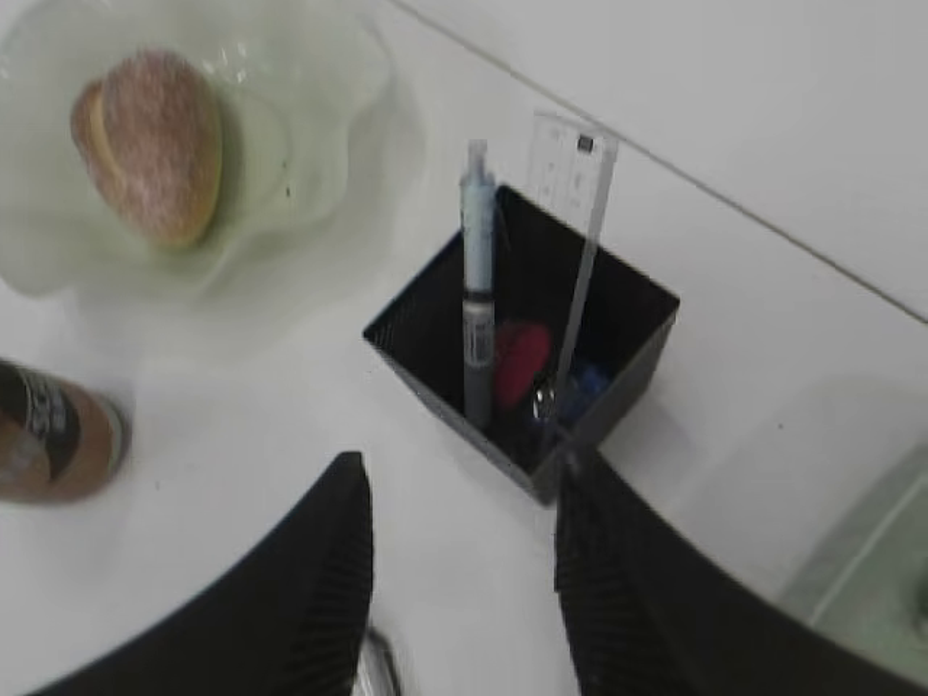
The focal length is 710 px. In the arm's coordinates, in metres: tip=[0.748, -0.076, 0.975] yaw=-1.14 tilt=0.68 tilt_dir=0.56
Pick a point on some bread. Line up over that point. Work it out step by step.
Bread: at (147, 129)
Going straight down, the gripper lands at: (500, 487)
Gap right in the image ≈ -0.156 m
Gap up in the image ≈ 0.163 m
Image right, in the arm's axes = (cos(yaw), sin(yaw)) = (cos(-1.14), sin(-1.14)) = (0.418, -0.909)
Image up, in the arm's axes = (-sin(yaw), cos(yaw)) = (0.909, 0.418)
Move = gap right × image right + gap up × image up = -0.156 × (0.418, -0.909) + 0.163 × (0.909, 0.418) = (0.083, 0.210) m
Target = tip + move = (0.748, -0.076) + (0.083, 0.210) = (0.831, 0.134) m
Length of the move = √(0.083² + 0.210²) = 0.226 m
Lined up already (within 0.02 m)? 0.226 ≥ 0.02, so no
